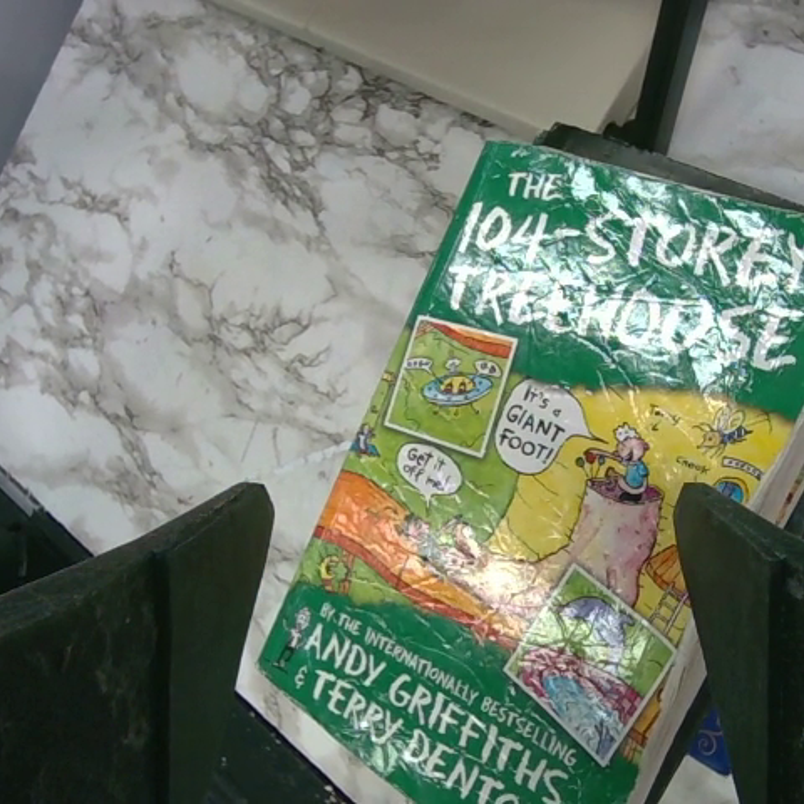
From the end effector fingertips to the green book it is eighty-four millimetres.
